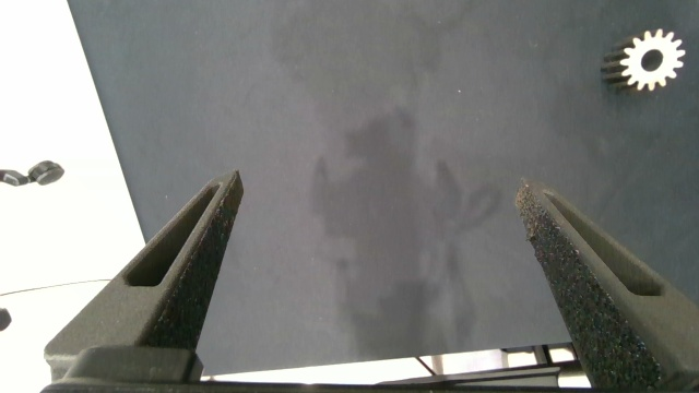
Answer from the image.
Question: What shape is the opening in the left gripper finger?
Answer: It is roughly a long, narrow triangle.

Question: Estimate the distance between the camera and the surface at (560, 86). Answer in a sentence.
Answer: The surface at (560, 86) appears at a camera distance of 28.9 cm.

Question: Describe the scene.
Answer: Two dark, rough-textured gripper fingers reach in from the lower corners over a dark flat surface. A pale toothed part sits near the upper right, and faint shadows fall across the middle. A bright white area shows along the left, with some dark items at the edges.

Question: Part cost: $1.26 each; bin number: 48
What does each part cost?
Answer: Each part costs $1.26.

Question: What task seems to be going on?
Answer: Probably picking up a gear.

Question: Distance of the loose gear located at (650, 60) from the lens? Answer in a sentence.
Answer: The camera is separated from the loose gear located at (650, 60) by 26.5 cm.

